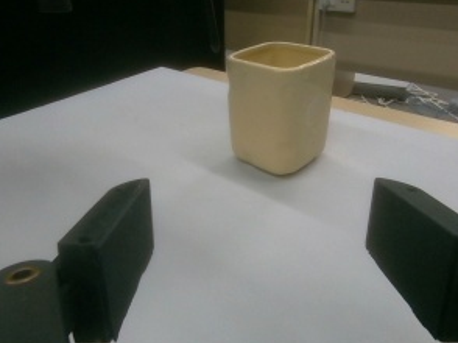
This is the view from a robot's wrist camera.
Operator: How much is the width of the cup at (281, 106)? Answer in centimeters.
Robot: Close to 9.7 cm.
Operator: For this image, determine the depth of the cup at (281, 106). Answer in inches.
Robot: That's 11.6 in.
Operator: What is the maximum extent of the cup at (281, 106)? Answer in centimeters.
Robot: About 14.0 cm, I think.
